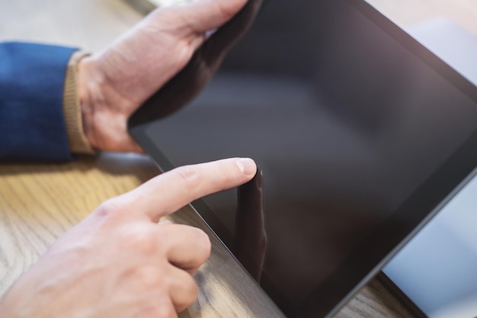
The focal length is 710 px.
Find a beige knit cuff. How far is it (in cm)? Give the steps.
Location: (75, 108)
Edge pixels: (72, 55), (78, 152)
Size in the image = √((78 − 72)² + (152 − 55)²) = 97 px
Actual size ≈ 7.5 cm
Depth = focal length × actual size / size in the image = 710 × 7.5 / 97 = 54.9 cm
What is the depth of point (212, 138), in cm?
49.7
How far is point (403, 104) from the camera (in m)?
0.427
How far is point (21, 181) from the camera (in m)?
0.525
